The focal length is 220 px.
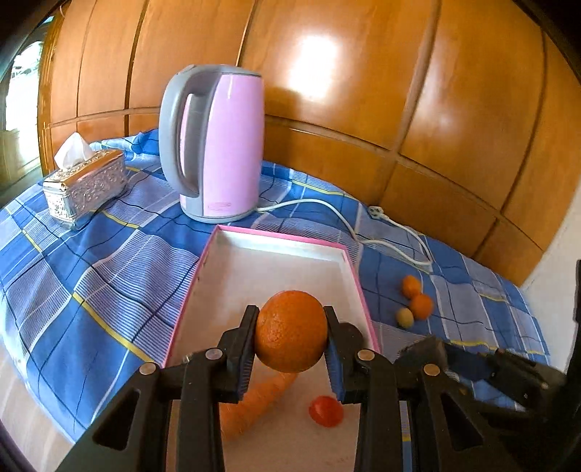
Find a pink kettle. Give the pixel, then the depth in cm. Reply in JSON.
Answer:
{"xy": [218, 145], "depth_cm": 26.8}

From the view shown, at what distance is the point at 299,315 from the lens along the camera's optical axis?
9.4cm

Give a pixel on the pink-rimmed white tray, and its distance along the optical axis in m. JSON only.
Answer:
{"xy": [254, 261], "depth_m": 0.294}

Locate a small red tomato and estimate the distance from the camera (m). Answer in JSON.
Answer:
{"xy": [326, 410], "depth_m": 0.146}

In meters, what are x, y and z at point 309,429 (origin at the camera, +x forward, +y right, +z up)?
(0.146, 0.018, -0.152)

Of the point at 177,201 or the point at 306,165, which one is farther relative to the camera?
the point at 306,165

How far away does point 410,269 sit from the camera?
364 mm

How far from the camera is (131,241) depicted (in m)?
0.274

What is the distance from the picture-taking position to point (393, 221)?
0.521 meters

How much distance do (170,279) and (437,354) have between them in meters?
0.274

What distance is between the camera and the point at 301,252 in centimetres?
31.6

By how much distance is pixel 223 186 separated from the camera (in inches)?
12.21

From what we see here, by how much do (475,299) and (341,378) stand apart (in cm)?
47.4

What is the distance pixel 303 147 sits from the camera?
0.463 metres

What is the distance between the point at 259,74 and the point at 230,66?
4.7 cm

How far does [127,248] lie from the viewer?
0.264 metres

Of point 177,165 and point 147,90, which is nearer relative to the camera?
point 177,165

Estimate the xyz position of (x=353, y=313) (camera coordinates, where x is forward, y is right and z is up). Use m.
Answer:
(0.254, 0.079, -0.074)

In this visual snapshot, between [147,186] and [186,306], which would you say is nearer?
[186,306]

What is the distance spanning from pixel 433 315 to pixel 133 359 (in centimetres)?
40.5

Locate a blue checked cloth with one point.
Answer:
[91, 276]

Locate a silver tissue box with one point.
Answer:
(85, 185)

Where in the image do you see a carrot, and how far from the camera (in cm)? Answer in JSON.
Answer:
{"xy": [254, 403], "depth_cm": 14.0}
